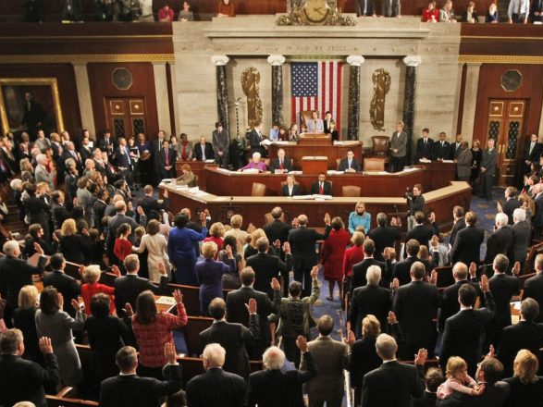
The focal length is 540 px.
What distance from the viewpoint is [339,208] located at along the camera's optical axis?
9.70 m

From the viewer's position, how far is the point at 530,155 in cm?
1295

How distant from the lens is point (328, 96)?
1422cm

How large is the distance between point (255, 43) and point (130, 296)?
9.73 meters

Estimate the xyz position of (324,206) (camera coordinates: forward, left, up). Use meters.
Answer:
(9.74, -0.96, -0.06)

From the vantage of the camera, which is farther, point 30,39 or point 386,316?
point 30,39

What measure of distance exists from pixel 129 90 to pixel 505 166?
10.1 m

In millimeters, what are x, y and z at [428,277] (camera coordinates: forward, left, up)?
(6537, -1942, -919)

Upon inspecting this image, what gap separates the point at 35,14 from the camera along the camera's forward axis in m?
14.2

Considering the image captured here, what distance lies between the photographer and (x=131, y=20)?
559 inches

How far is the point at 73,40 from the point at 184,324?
450 inches

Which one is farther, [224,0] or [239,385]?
[224,0]

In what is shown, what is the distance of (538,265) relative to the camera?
511 centimetres

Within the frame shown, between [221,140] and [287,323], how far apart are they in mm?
9000

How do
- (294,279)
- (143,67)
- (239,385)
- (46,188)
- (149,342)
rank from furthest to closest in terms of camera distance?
(143,67), (46,188), (294,279), (149,342), (239,385)

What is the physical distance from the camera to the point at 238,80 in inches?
566

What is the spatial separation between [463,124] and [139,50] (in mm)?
8645

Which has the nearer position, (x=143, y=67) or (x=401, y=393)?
(x=401, y=393)

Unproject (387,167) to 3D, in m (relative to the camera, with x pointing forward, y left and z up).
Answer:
(13.63, -2.96, 0.91)

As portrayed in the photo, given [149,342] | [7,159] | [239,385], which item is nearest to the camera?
[239,385]

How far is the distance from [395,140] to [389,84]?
1802mm

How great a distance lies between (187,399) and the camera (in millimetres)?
3740

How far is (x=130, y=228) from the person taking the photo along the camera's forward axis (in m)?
6.96
